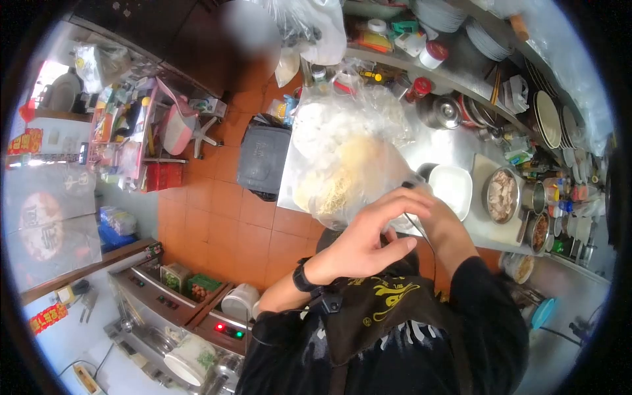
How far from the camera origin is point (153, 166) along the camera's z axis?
4.149 ft

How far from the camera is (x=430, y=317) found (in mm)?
198

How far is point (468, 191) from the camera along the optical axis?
613 mm

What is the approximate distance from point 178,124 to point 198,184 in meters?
0.642

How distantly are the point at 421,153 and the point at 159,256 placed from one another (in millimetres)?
2631

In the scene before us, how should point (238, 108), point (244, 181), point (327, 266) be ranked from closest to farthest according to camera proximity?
point (327, 266)
point (244, 181)
point (238, 108)

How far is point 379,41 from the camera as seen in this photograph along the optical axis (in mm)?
379

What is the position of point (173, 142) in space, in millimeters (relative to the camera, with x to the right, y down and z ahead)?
(-1030, -417, 1174)

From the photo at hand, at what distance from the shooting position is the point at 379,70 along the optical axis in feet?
2.001

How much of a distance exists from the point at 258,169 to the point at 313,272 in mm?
875

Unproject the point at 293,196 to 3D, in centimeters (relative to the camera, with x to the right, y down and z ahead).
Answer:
(-7.5, -1.1, 71.0)

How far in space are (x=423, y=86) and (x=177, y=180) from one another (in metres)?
1.955

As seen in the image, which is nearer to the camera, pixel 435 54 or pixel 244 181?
pixel 435 54

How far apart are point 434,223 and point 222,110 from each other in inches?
66.85

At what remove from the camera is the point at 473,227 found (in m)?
0.719

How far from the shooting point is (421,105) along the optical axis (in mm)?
746

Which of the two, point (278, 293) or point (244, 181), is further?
point (244, 181)

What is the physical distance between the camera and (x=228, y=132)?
1.548m

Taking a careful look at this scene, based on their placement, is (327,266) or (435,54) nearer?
(327,266)

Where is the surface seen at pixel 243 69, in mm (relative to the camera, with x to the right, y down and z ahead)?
(-625, -1139, 1423)

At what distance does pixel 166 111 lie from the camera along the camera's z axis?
1.272m

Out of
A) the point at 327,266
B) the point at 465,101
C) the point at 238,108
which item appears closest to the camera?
the point at 327,266

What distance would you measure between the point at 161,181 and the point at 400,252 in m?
1.865
